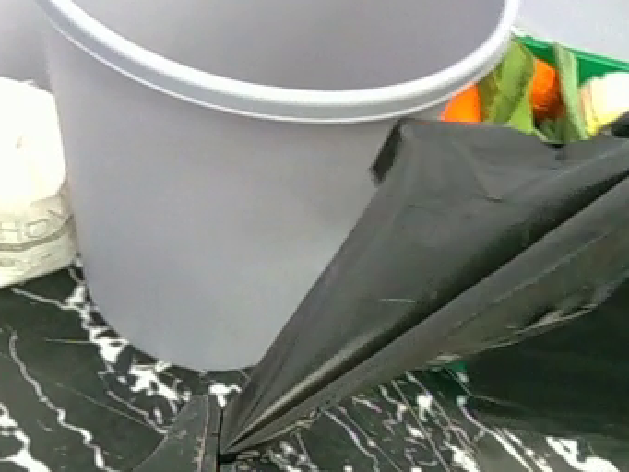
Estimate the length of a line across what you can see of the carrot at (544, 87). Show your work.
Actual size ≈ 5.4 cm
Edges: (540, 59), (549, 117)
Apparent size = √((549 − 540)² + (117 − 59)²) = 59 px
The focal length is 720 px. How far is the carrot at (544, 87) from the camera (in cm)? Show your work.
Depth = focal length × actual size / apparent size = 720 × 5.4 / 59 = 65.9 cm
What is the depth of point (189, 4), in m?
0.486
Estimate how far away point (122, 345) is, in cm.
52.0
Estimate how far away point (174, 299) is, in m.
0.444
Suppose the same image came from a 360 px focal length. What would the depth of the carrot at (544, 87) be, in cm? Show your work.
Depth = focal length × actual size / apparent size = 360 × 5.4 / 59 = 32.9 cm
